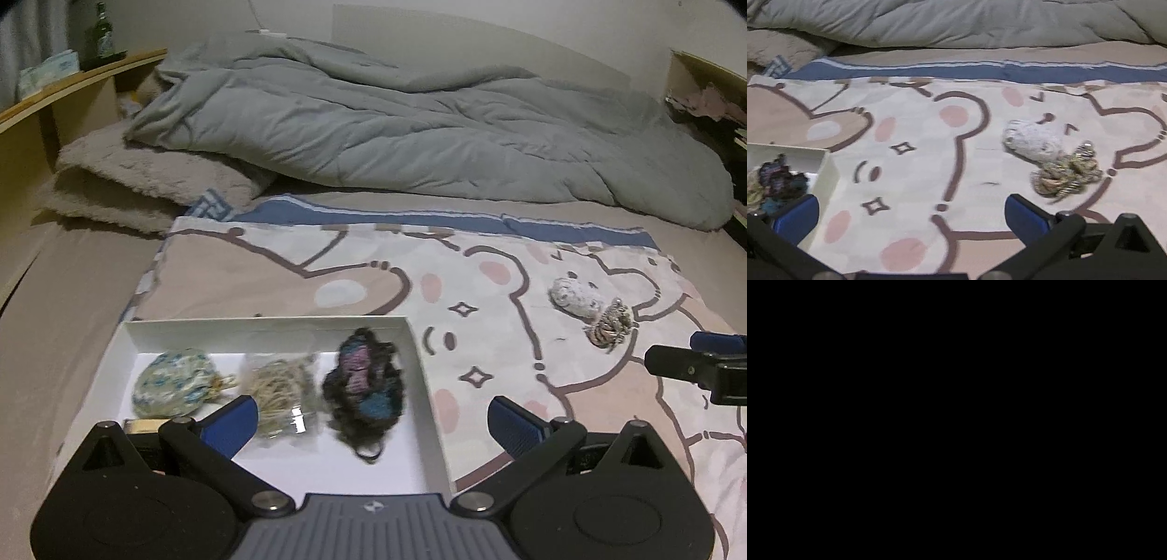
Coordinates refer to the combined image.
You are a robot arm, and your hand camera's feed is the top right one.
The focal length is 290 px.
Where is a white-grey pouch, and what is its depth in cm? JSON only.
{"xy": [1033, 145], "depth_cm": 34.1}
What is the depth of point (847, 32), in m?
0.662
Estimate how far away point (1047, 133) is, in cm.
34.0
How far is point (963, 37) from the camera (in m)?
0.631
